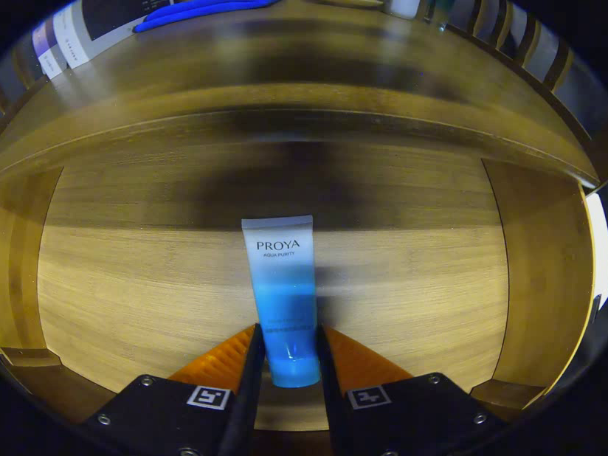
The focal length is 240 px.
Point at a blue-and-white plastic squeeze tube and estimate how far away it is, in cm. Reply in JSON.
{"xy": [282, 292], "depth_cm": 11.5}
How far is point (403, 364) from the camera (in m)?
0.133
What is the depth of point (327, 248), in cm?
16.2
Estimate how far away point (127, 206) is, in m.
0.175
